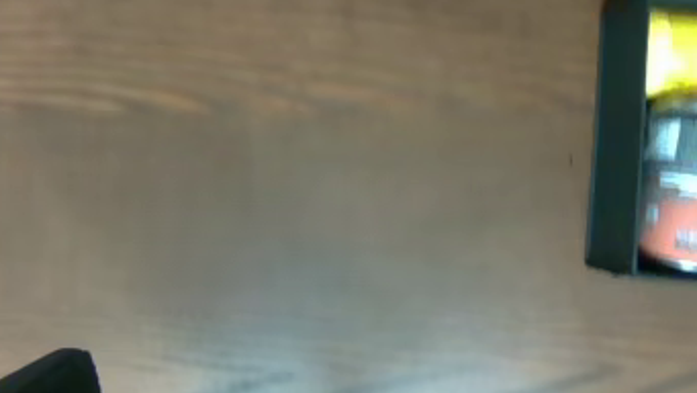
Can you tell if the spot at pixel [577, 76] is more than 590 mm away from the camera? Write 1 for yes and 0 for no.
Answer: 0
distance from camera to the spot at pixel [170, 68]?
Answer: Approximately 479 mm.
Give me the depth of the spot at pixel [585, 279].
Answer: 459 mm.
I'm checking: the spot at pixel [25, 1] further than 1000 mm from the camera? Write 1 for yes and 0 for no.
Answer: 0
